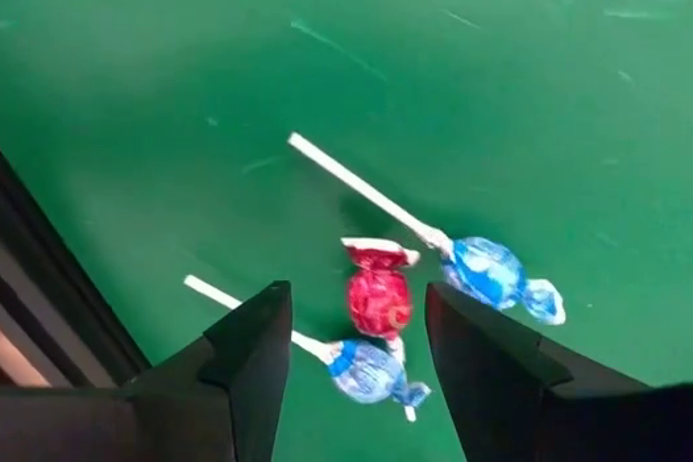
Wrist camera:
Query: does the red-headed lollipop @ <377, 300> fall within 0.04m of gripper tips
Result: Yes.
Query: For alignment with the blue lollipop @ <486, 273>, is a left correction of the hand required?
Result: No.
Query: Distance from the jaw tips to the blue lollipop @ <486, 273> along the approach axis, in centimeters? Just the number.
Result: 0.9
